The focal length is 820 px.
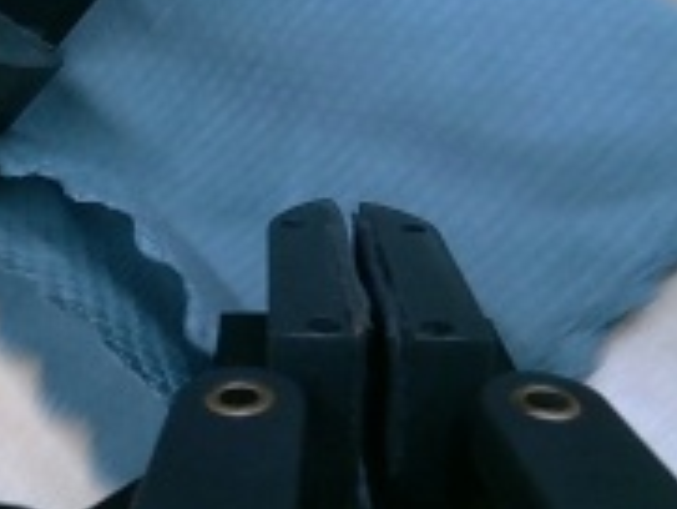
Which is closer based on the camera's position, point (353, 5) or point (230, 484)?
point (230, 484)

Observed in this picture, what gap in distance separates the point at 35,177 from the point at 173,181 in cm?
2.6

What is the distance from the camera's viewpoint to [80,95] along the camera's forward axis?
13.2 cm

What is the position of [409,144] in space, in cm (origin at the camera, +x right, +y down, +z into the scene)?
(1.1, -1.7, 12.6)

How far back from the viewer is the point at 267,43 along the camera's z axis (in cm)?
13.4

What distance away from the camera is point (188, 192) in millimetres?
123

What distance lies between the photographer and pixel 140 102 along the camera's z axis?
0.433 ft

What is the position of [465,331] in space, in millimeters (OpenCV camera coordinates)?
(11, 7, 74)

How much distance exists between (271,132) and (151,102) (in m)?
0.021

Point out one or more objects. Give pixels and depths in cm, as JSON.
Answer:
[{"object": "cloth", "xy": [424, 58], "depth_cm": 12.8}]

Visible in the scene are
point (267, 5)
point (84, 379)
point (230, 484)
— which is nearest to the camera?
point (230, 484)

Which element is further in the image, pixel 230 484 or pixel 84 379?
pixel 84 379

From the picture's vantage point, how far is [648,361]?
123mm

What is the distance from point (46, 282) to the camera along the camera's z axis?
11.9cm

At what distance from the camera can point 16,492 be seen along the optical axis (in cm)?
11.5

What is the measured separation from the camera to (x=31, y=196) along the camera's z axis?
130mm

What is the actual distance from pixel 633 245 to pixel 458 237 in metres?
0.028

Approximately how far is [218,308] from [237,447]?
4.6cm
